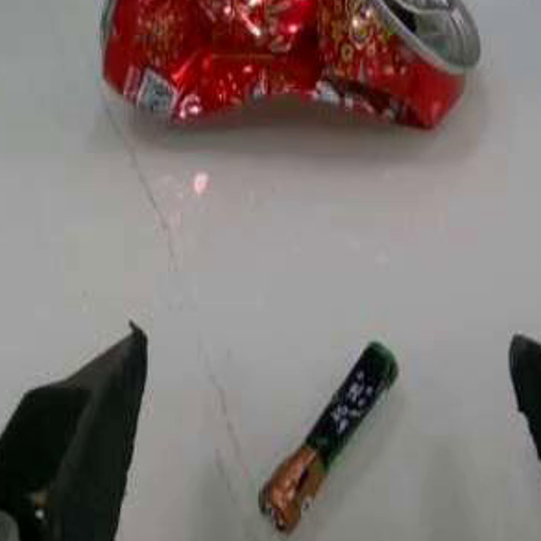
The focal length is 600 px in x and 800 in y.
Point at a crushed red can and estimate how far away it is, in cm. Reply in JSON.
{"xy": [375, 37], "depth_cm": 18.0}
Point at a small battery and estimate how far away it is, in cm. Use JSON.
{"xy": [285, 497], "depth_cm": 13.3}
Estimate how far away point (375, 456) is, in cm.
14.3
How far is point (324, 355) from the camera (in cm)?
16.0
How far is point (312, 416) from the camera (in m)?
0.15
